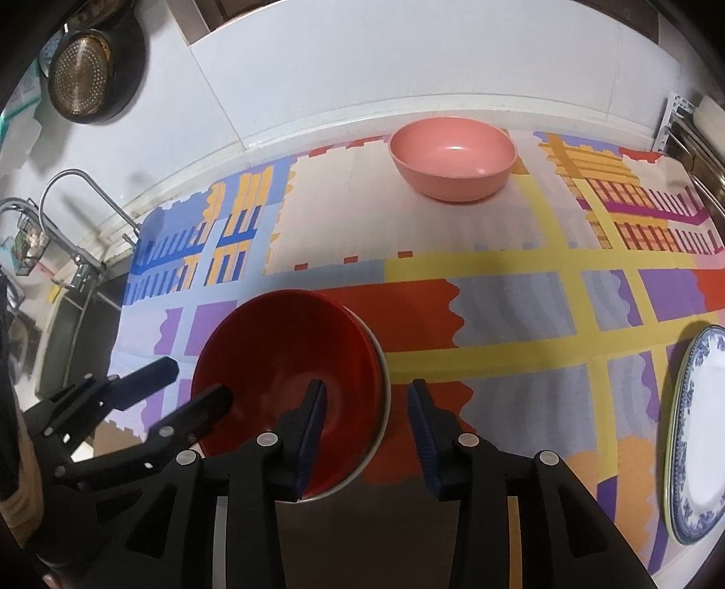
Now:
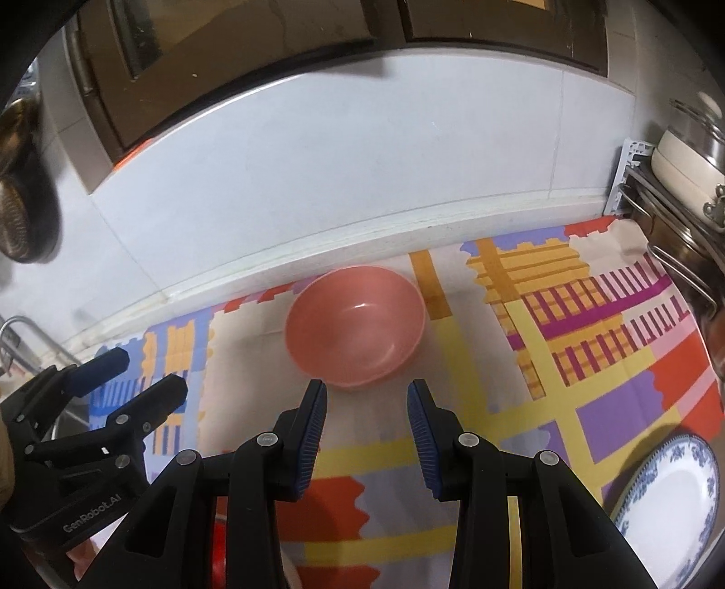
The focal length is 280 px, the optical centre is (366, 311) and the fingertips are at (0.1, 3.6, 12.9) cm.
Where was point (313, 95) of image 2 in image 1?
out of view
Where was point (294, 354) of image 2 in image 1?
[399, 160]
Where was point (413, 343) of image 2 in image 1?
[501, 179]
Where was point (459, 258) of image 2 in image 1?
[532, 140]
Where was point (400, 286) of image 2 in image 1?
[493, 134]
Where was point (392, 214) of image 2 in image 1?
[477, 94]
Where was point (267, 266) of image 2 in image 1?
[359, 118]
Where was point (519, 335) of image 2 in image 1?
[586, 201]
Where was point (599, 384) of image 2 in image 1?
[654, 259]
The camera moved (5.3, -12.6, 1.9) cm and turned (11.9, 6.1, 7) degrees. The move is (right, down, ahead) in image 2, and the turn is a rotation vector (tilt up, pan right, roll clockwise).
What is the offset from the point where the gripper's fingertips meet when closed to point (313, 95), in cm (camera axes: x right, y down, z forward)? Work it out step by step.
Match in image 1: out of view, so can't triangulate
Depth by eye: about 19.3 cm
Right of the camera: about -4.8 cm
Down from the camera: about -19.4 cm
Offset = (right, down, depth) - fingertips = (-4.8, -19.4, 19.3) - (0.1, 3.6, 12.9) = (-4.9, -23.0, 6.4) cm
Between the fingers? no
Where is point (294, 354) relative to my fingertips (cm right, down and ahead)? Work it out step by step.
Match in image 1: (399, 160)
Lens distortion: too large to triangulate
Depth by eye: about 23.4 cm
Right of the camera: about -6.3 cm
Down from the camera: about 3.8 cm
Offset = (right, down, depth) - fingertips = (-6.3, 3.8, 23.4) - (0.1, 3.6, 12.9) = (-6.4, 0.2, 10.5) cm
Between the fingers? no
